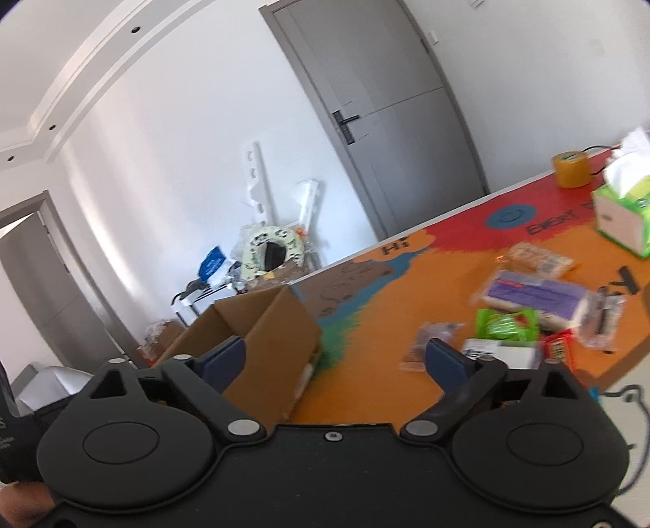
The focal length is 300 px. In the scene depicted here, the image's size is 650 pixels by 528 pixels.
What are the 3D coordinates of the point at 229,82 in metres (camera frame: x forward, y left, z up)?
(1.638, 0.677, 1.211)

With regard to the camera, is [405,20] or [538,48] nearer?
[538,48]

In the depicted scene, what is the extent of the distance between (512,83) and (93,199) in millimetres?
3000

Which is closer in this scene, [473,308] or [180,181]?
[473,308]

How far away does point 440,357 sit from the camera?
11.1 cm

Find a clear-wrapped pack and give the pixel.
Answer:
(540,256)

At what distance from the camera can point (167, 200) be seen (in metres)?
1.971

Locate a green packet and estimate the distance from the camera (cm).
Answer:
(508, 325), 23.2 cm

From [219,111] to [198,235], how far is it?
90.2 centimetres

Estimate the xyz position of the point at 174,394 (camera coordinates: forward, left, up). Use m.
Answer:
(0.074, 0.046, -0.037)

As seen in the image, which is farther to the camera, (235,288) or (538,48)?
(235,288)

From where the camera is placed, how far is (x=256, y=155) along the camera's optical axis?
1.815m

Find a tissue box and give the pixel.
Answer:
[622,219]

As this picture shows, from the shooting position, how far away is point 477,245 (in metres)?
0.419

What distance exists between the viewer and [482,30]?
887 mm

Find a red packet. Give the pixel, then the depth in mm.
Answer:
[561,349], 184 mm

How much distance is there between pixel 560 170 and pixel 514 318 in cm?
38.2

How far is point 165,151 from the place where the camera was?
5.981ft

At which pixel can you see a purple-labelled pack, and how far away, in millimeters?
(536, 297), 235 millimeters

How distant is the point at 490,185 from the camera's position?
70.19 inches

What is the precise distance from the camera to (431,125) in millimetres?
1720

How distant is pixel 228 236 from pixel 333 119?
1.076 m
